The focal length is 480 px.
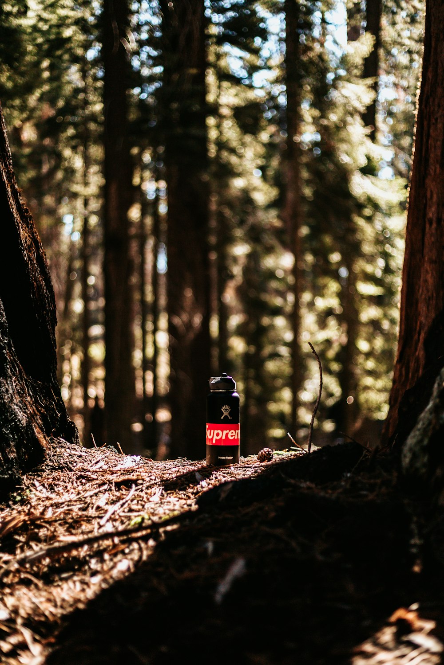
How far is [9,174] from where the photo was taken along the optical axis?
12.5 feet

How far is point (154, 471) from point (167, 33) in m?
7.87

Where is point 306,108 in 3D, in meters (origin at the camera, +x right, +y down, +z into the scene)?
(2.15, -5.73, 12.27)

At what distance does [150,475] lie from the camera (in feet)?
11.6

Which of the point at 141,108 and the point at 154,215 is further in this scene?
the point at 154,215

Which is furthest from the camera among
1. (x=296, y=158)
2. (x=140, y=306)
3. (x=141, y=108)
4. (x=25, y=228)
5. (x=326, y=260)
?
(x=140, y=306)

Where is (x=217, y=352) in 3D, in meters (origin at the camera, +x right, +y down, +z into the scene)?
(-0.19, 0.89, 21.52)

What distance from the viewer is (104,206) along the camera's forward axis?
31.2ft

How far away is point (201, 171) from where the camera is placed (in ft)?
38.7

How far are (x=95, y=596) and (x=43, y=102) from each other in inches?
507

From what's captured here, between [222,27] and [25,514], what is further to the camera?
[222,27]

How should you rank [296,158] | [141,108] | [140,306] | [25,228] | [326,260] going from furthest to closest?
[140,306]
[326,260]
[296,158]
[141,108]
[25,228]

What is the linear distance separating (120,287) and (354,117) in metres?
7.11

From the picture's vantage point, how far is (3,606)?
7.20 feet

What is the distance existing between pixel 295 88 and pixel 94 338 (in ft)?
62.7

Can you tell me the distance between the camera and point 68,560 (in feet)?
8.16

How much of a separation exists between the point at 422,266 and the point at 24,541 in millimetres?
3531

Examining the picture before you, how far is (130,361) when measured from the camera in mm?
9750

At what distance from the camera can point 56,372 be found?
4.07 m

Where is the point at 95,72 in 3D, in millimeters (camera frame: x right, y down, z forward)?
(-2950, -6080, 11203)

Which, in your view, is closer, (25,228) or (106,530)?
(106,530)

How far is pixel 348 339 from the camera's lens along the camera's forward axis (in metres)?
14.5

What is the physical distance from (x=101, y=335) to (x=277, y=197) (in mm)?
13429
